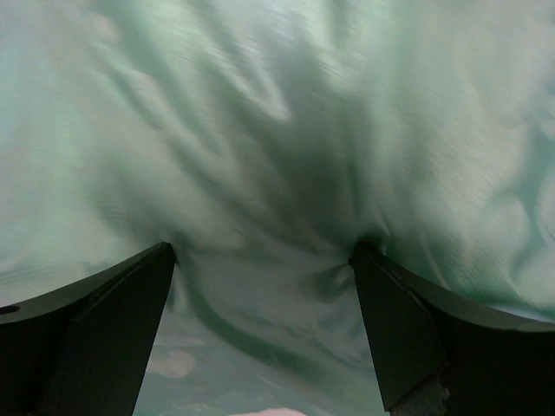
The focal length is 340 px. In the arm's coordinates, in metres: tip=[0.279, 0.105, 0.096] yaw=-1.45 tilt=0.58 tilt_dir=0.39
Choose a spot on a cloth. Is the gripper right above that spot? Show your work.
Cloth: pixel (258, 134)
Spot straight below the gripper: (263, 250)
Error right in the image ~ 0.000 m
Error up in the image ~ 0.051 m
Image right, in the arm's axes = (cos(yaw), sin(yaw)) = (cos(-1.45), sin(-1.45)) = (0.121, -0.993)
Image up, in the arm's axes = (-sin(yaw), cos(yaw)) = (0.993, 0.121)
Move = error right * image right + error up * image up = 0.000 * (0.121, -0.993) + 0.051 * (0.993, 0.121) = (0.051, 0.006) m
Target = tip + move = (0.279, 0.105) + (0.051, 0.006) = (0.330, 0.111) m
Length of the move = sqrt(0.051**2 + 0.006**2) = 0.051 m
Lined up (within 0.02 m)? 0.051 >= 0.02, so no
